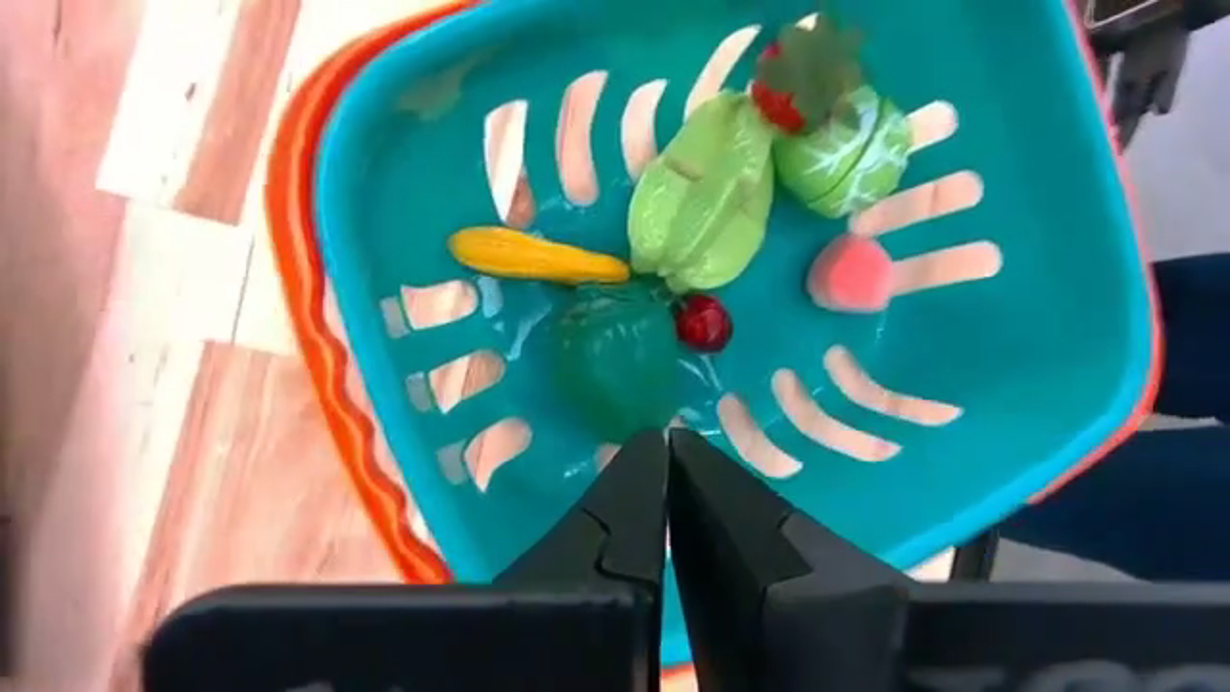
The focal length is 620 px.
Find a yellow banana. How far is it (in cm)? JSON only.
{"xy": [539, 254], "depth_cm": 22.5}
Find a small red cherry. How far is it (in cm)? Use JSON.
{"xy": [702, 321], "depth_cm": 23.2}
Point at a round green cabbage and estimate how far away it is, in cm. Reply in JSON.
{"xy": [844, 156], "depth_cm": 21.8}
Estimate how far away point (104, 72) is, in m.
0.20
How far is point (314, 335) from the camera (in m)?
0.14
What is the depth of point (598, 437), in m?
0.22
